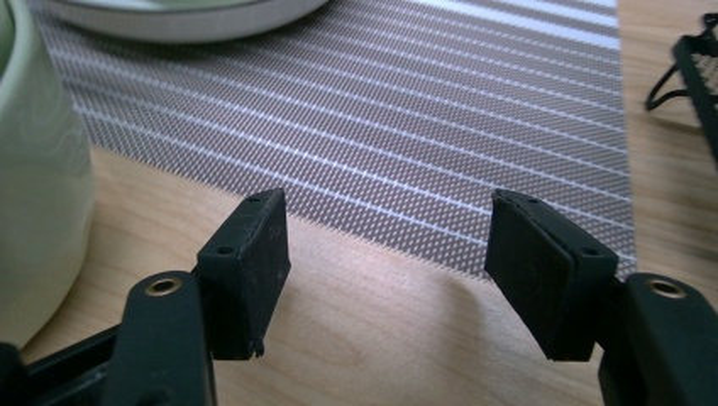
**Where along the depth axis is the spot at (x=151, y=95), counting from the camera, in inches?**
6.0 in.

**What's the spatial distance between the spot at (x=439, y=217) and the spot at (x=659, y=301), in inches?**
2.8 in.

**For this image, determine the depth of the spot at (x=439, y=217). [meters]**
0.126 m.

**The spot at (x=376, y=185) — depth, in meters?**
0.133 m.

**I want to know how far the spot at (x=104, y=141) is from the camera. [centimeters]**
13.8 cm.

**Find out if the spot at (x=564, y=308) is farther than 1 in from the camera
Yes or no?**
Yes.

